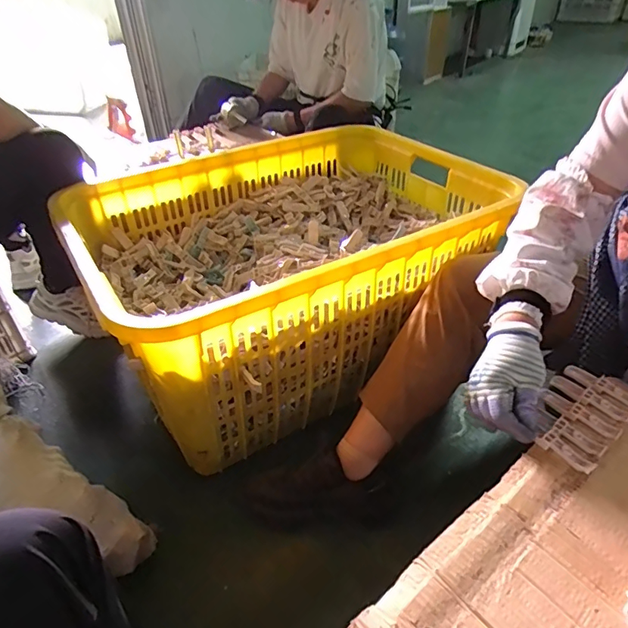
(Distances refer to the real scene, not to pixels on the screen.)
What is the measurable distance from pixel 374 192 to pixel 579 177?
0.642 meters

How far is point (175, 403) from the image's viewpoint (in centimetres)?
76.0

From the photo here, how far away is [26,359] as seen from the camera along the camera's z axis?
3.867 ft

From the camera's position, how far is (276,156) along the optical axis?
1.220 m

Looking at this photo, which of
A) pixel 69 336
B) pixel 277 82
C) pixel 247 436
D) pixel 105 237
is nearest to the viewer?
pixel 247 436

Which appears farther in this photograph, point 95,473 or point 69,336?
point 69,336

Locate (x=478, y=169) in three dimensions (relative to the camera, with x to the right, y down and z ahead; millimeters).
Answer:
(359, -315, 1038)

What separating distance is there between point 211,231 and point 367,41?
2.531 ft

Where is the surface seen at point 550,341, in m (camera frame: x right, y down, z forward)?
(0.401, 0.047, 0.806)

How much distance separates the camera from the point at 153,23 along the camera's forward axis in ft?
6.716

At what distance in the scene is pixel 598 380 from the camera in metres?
0.654

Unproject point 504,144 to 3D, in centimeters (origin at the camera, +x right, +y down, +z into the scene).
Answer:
(98.5, -87.5, 246.1)

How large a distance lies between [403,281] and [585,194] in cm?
30.8

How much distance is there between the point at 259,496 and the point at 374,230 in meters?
0.685

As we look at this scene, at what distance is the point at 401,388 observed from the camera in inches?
31.20

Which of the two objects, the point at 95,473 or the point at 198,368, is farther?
the point at 95,473

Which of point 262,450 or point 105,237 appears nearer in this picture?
point 262,450

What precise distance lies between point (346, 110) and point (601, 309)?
103.0cm

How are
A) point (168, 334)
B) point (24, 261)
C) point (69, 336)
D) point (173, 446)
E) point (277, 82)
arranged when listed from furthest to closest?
point (277, 82) → point (24, 261) → point (69, 336) → point (173, 446) → point (168, 334)

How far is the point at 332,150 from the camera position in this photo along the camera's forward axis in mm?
1294

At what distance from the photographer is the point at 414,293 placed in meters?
0.881

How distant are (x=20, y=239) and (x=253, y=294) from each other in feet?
3.494

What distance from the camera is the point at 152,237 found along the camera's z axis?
1.145 m
